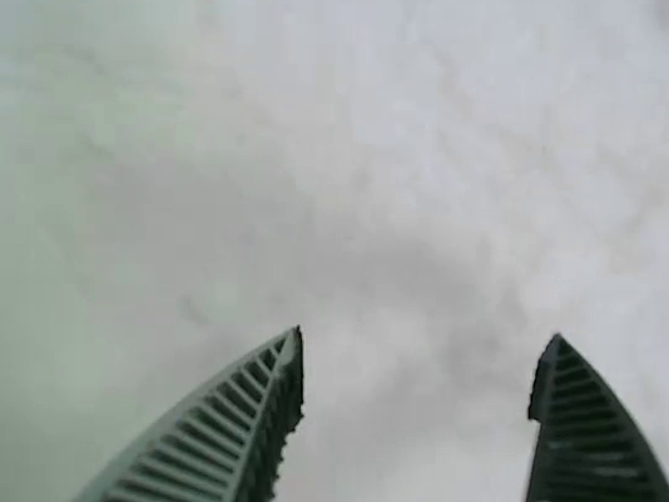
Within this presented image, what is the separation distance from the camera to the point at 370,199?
0.130m

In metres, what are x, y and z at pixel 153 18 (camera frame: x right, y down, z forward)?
(-0.042, -0.055, 0.132)

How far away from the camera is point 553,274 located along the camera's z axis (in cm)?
12.7

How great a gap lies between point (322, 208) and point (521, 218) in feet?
0.148

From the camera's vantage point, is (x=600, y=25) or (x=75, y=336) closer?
(x=600, y=25)

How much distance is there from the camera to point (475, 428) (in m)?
0.132

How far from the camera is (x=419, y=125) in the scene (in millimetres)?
128

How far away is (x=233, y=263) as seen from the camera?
0.445 feet

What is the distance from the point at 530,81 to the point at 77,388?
0.131 m

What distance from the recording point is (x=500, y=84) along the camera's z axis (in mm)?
125

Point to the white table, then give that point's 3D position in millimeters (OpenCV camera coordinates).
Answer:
[312, 132], at (-5, -28, 131)

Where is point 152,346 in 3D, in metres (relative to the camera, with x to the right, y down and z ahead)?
(-0.045, 0.023, 0.140)

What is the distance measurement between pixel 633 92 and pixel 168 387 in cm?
12.7

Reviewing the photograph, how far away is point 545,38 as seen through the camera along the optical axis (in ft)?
0.404

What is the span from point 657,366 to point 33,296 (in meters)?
0.148

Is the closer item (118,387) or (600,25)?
(600,25)

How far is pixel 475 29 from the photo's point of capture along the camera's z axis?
0.409 feet
